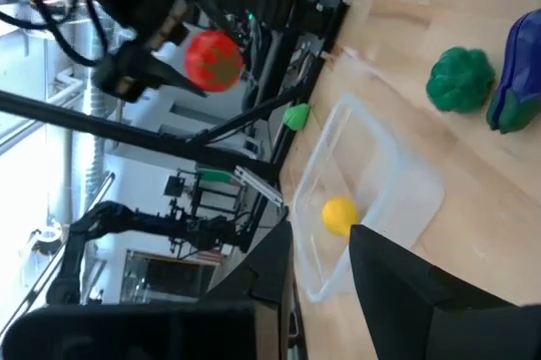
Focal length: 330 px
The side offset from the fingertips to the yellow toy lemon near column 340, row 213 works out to 0.05 m to the right.
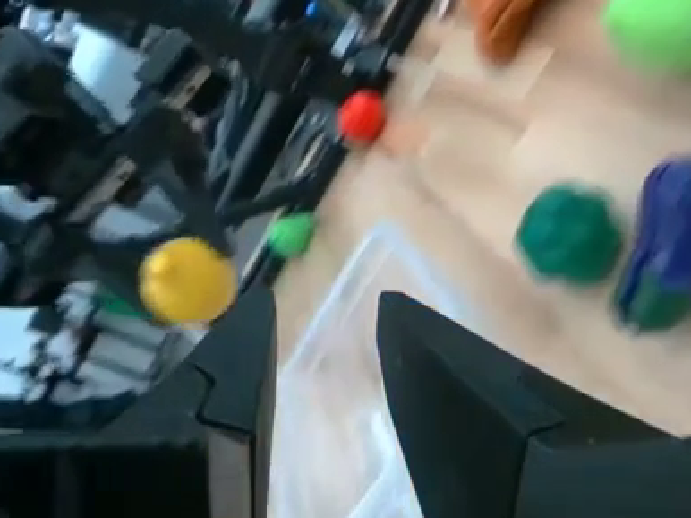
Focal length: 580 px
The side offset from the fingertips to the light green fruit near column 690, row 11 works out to 0.18 m to the right.
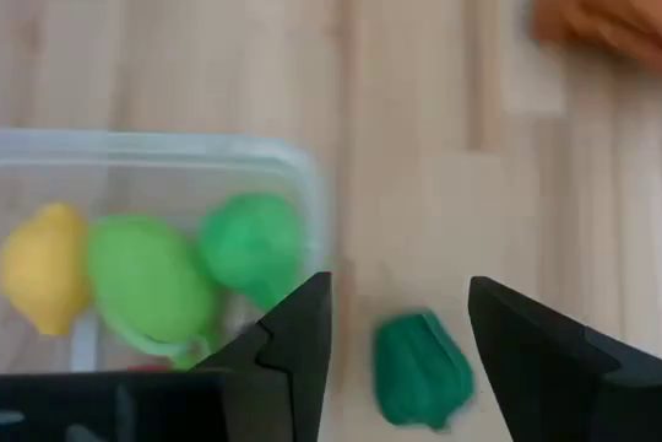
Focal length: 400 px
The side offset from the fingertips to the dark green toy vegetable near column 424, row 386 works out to 0.02 m to the right.
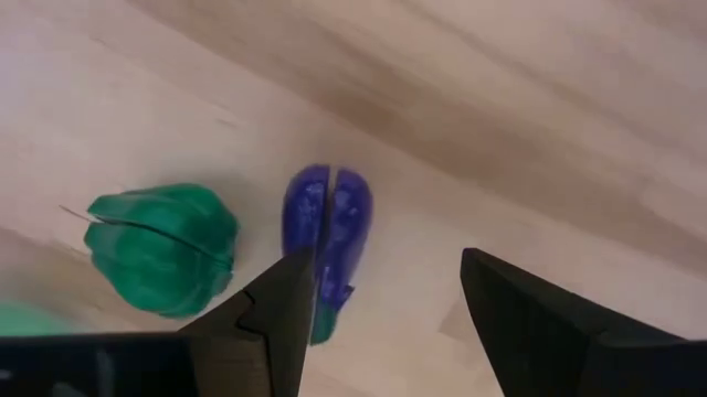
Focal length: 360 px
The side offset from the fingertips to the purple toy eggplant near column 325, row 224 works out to 0.02 m to the left.
